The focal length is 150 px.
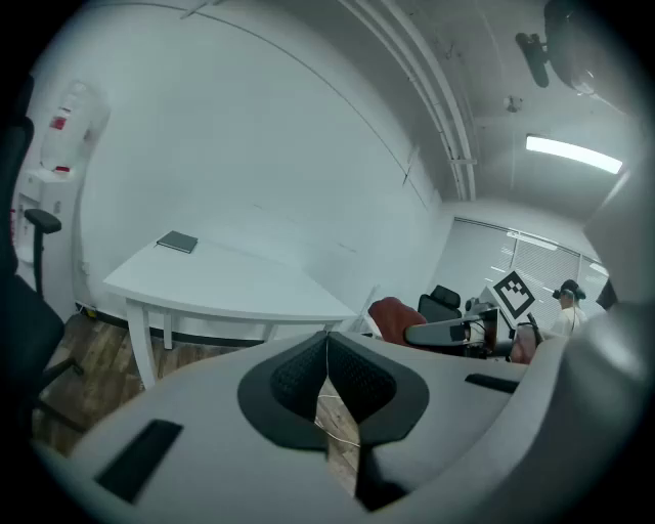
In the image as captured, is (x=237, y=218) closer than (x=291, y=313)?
No

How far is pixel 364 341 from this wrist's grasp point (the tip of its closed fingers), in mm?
25

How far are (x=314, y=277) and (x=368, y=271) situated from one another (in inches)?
29.57

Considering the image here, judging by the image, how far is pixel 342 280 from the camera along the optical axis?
5.237 ft

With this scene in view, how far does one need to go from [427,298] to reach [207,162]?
2.380m

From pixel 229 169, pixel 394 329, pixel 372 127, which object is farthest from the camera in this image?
pixel 372 127

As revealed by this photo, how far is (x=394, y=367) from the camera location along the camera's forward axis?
0.201 feet

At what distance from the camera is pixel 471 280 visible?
2.134 metres

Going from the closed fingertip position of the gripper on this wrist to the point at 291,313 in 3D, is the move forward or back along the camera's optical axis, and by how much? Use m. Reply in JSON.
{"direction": "forward", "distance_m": 0.434}

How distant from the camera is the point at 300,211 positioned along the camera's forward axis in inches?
43.98

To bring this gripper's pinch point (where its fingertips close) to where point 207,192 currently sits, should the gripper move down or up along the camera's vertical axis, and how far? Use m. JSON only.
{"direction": "up", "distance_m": 0.457}

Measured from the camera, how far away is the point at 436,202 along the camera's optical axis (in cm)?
247.1

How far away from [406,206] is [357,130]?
1186 mm

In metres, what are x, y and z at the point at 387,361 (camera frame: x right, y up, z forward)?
(0.029, -0.051, 0.067)

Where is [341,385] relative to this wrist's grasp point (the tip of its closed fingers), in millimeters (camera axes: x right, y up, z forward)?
(0, -31, -22)

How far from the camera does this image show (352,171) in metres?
1.267

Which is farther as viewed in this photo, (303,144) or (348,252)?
(348,252)

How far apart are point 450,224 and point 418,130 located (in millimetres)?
1791

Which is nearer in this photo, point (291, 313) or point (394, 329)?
point (394, 329)

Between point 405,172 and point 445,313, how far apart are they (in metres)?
1.799

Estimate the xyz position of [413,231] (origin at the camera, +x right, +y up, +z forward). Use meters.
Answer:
(1.325, 0.460, 2.213)

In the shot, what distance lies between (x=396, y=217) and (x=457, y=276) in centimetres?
173.8

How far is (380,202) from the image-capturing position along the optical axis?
1584 millimetres

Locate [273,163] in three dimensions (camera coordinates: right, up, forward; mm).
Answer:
(-366, 652, 894)

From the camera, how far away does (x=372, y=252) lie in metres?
1.739

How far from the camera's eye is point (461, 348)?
0.532ft

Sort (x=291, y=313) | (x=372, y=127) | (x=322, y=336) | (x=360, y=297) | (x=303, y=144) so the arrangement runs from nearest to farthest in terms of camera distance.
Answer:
(x=322, y=336) < (x=291, y=313) < (x=303, y=144) < (x=372, y=127) < (x=360, y=297)
